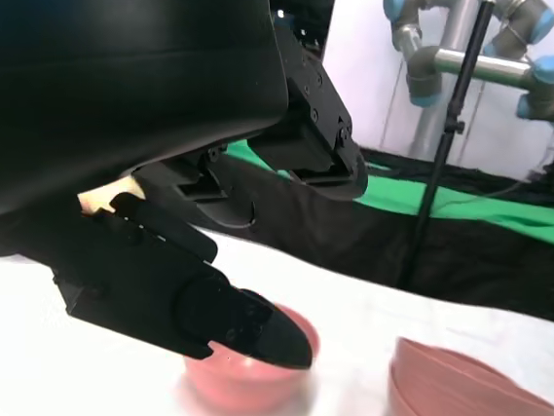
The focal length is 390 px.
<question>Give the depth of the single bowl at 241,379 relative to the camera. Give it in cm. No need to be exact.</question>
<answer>26 centimetres</answer>
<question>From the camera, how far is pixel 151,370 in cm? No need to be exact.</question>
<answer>33 centimetres</answer>
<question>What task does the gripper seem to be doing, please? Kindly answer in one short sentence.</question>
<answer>It seems to be picking up or stacking pink bowls.</answer>
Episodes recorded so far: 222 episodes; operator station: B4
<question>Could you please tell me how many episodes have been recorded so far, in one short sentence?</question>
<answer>So far, 222 episodes have been recorded.</answer>
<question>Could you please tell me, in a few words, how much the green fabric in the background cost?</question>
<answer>Can't tell from the photo.</answer>
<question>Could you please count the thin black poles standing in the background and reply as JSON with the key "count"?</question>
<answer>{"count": 1}</answer>
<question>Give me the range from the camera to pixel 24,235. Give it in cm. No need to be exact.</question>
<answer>7 centimetres</answer>
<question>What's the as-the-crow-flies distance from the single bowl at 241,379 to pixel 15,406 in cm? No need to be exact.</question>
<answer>16 centimetres</answer>
